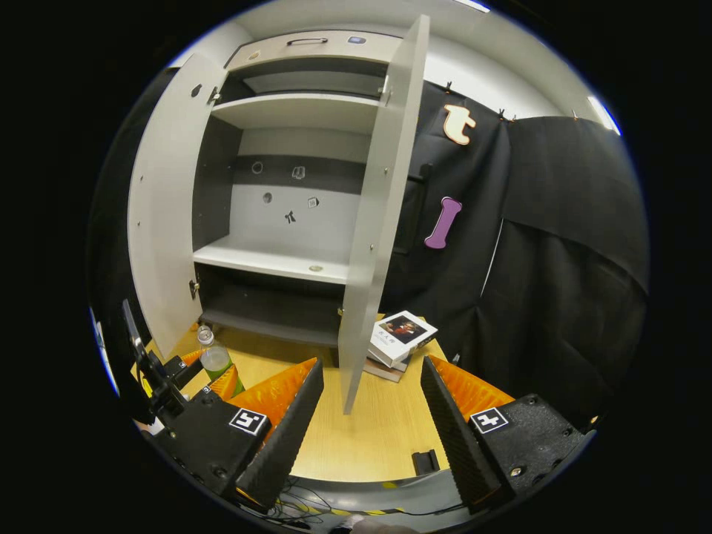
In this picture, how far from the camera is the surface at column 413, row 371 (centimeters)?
roughly 60.6 centimeters

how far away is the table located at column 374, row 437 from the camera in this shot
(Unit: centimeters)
roughly 36.1 centimeters

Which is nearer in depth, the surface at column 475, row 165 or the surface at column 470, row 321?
the surface at column 475, row 165

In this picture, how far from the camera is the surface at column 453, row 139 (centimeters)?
roughly 86.6 centimeters

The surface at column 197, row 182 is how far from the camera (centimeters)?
roughly 40.6 centimeters

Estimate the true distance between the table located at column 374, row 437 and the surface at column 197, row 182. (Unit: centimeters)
roughly 82.5 centimeters

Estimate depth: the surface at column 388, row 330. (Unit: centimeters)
roughly 65.4 centimeters

